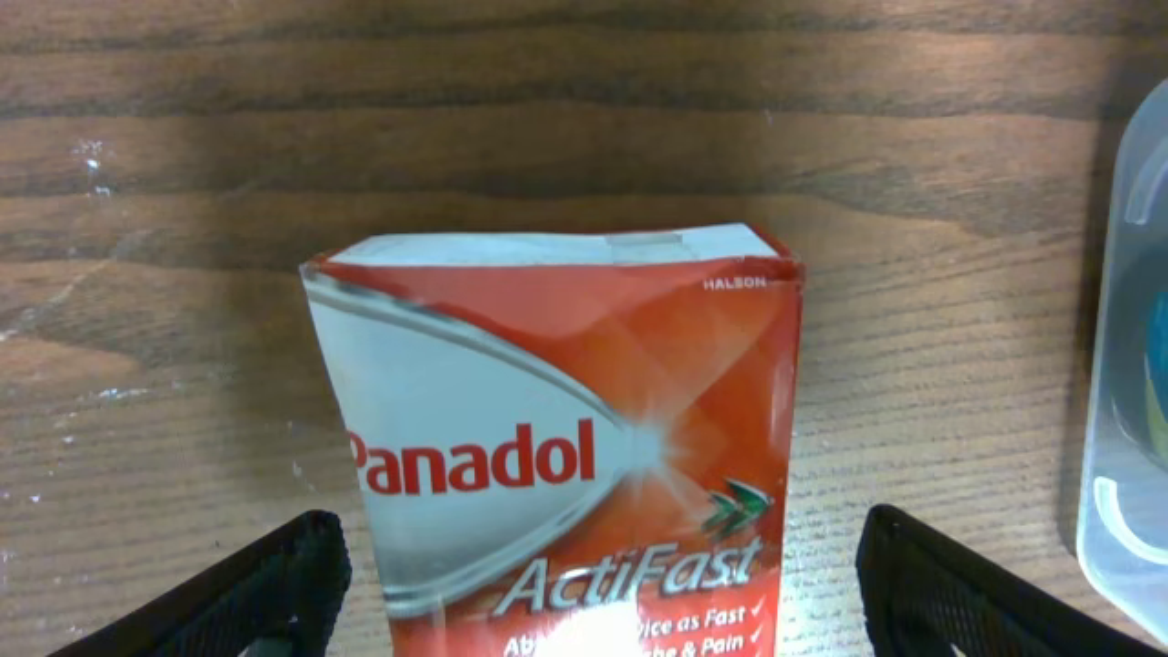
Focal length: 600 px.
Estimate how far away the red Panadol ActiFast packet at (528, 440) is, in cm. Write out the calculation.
Physical size ≈ 6.2 cm
Endpoints: (351, 440), (789, 440)
Size in pixels = 789 − 351 = 438 px
Distance = focal length × physical size / size in pixels = 600 × 6.2 / 438 = 8.5 cm
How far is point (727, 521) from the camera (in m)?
0.09
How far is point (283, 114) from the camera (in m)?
0.10
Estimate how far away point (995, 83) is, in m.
0.11
